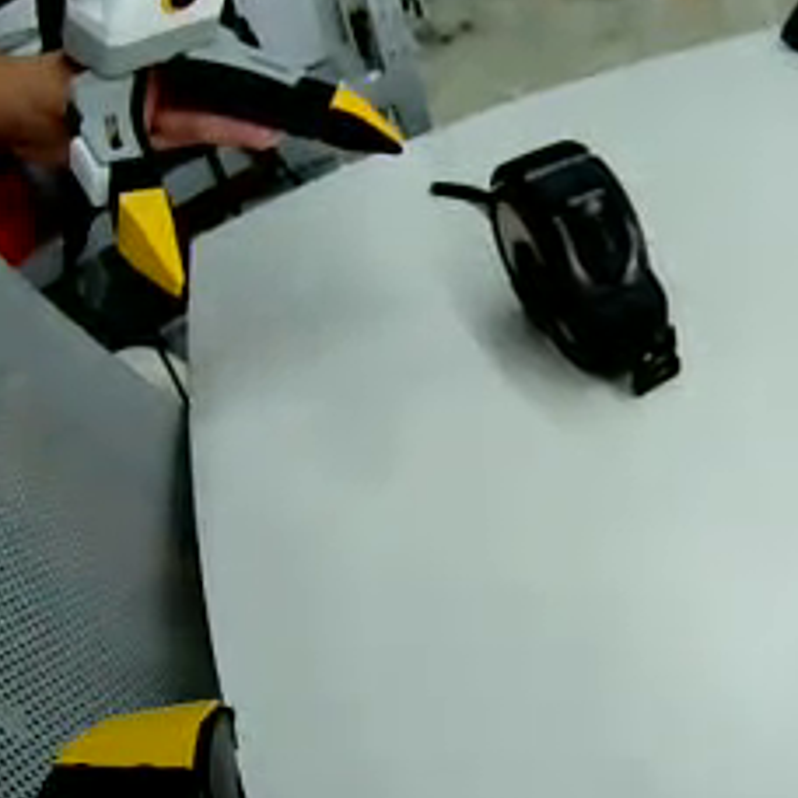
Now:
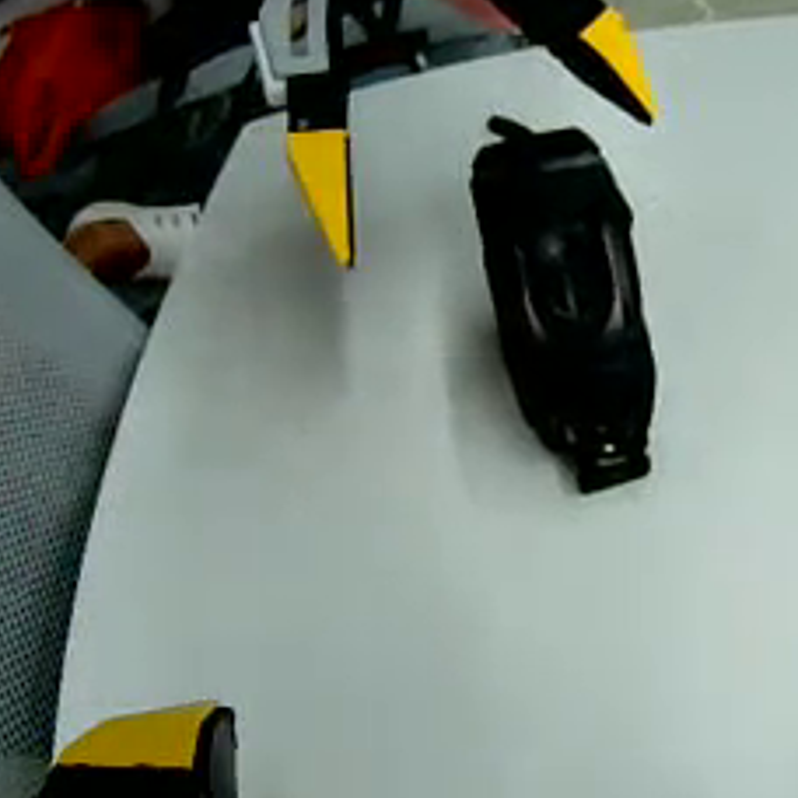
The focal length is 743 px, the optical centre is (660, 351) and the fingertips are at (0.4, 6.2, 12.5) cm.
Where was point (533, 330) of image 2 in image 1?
[580, 280]
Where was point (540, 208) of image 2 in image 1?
[547, 200]
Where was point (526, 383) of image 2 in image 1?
[570, 329]
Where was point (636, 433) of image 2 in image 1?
[665, 340]
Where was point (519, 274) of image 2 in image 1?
[562, 238]
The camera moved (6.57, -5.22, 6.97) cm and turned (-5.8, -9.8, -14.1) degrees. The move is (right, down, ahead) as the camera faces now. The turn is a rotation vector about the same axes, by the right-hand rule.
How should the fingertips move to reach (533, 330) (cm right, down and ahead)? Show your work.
Same point in image 1: (580, 280)
Lens distortion: small
Without the rotation = (580, 280) rotated by (5.8, 9.8, 14.1) degrees = (735, 202)
Parallax in x = 735 - 533 = 202 px
Pixels from centre = 735 - 660 = 75 px
Depth = (focal length * move right - pixels from centre * move ahead) / parallax = (743 * 6.57 - 75 * 6.97) / 202 = (4881.51 - 522.75) / 202 = 4358.76 / 202 = 21.6 cm
Right of the camera = (x - centre x) * depth / focal length = (533 - 660) * 21.6 / 743 = -3.7 cm
Down from the camera = (y - centre y) * depth / focal length = (330 - 351) * 21.6 / 743 = -0.6 cm
From the fingertips = (right, down, depth) - fingertips = (-3.7, -0.6, 21.6) - (0.4, 6.2, 12.5) = (-4.1, -6.8, 9.1) cm
Would closing now pinch that exact spot? no
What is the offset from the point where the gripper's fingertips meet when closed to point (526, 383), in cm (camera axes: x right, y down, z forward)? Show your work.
Same point in image 1: (570, 329)
Lens distortion: small
Without the rotation = (570, 329) rotated by (5.8, 9.8, 14.1) degrees = (714, 248)
Parallax in x = 714 - 526 = 188 px
Pixels from centre = 714 - 660 = 54 px
Depth = (focal length * move right - pixels from centre * move ahead) / parallax = (743 * 6.57 - 54 * 6.97) / 188 = (4881.51 - 376.38) / 188 = 4505.13 / 188 = 24.0 cm
Right of the camera = (x - centre x) * depth / focal length = (526 - 660) * 24.0 / 743 = -4.3 cm
Down from the camera = (y - centre y) * depth / focal length = (383 - 351) * 24.0 / 743 = 1.0 cm
From the fingertips = (right, down, depth) - fingertips = (-4.3, 1.0, 24.0) - (0.4, 6.2, 12.5) = (-4.7, -5.2, 11.5) cm
Would closing now pinch that exact spot? no
